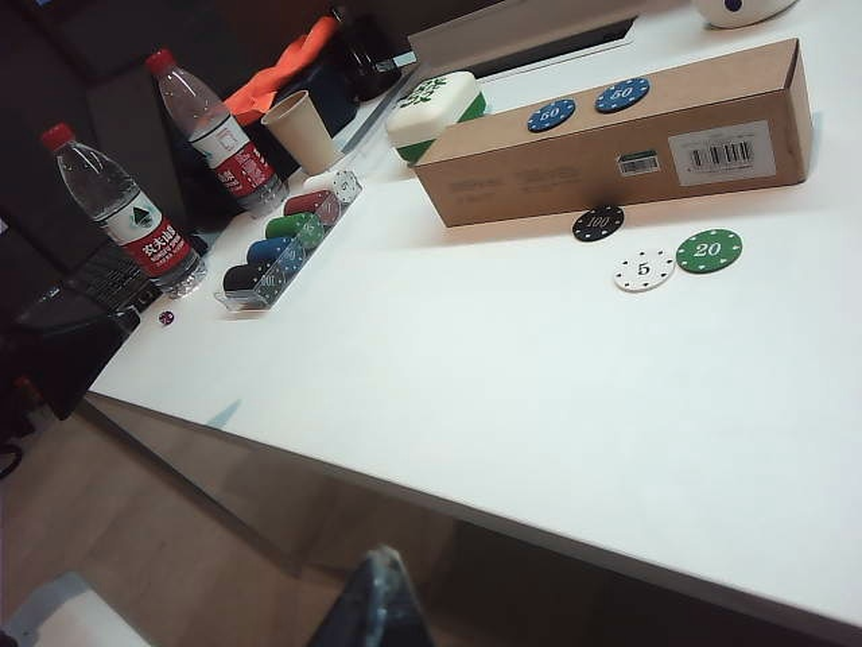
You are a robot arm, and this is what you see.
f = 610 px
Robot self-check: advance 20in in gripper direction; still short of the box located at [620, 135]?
no
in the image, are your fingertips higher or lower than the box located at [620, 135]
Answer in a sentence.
The fingertips are lower in the image.
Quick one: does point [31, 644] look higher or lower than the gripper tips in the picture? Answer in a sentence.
Point [31, 644] is lower in the picture.
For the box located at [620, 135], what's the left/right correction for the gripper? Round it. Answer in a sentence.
Measured sideways from the fingers, the position of the box located at [620, 135] is 5in to the right.
